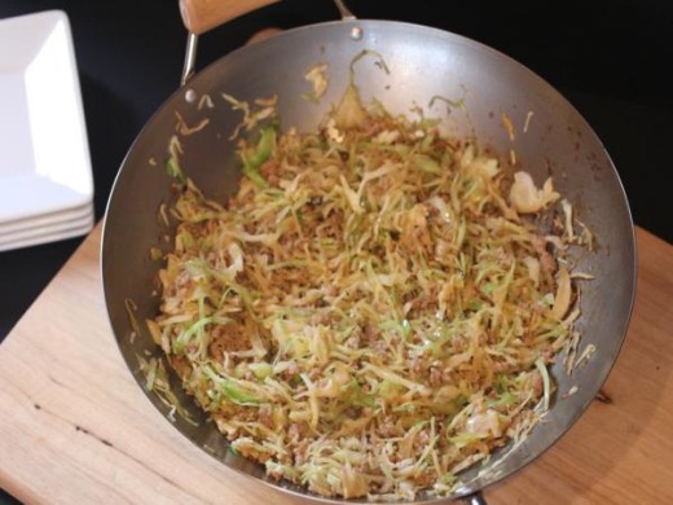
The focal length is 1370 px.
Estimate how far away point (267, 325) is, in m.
0.869
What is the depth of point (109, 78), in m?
1.041
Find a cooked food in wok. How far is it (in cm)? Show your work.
Pixel: (368, 299)
Opposite edges: (162, 288), (577, 315)
Span in pixels = √((577 − 162)² + (315 − 288)²) = 416 px
Real span ≈ 26.5 cm
Distance from the camera = focal length × real span / span in pixels = 1370 × 26.5 / 416 = 87.3 cm
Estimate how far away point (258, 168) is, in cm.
94.2
